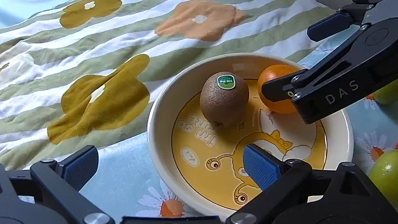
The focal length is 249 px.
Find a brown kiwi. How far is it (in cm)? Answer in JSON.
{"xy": [224, 101], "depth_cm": 23.6}
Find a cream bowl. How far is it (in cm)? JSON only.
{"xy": [164, 107], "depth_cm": 25.4}
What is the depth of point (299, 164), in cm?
9.3
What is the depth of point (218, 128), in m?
0.251
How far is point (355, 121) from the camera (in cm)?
23.4
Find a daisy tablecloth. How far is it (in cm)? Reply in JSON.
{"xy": [121, 177], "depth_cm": 23.3}
